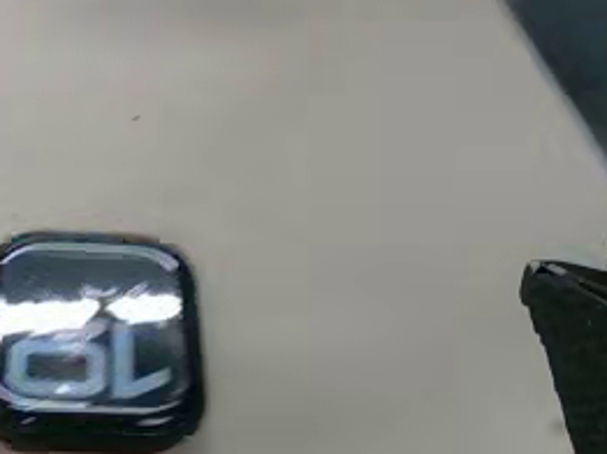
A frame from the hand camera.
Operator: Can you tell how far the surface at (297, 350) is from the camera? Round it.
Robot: 15 cm
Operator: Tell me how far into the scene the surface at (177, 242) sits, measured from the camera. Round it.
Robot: 16 cm
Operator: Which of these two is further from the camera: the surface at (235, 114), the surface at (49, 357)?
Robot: The surface at (235, 114)
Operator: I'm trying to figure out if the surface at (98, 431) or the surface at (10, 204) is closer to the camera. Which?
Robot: The surface at (98, 431)
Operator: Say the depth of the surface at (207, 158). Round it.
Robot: 18 cm
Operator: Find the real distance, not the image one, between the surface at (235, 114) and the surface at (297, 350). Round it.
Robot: 6 cm
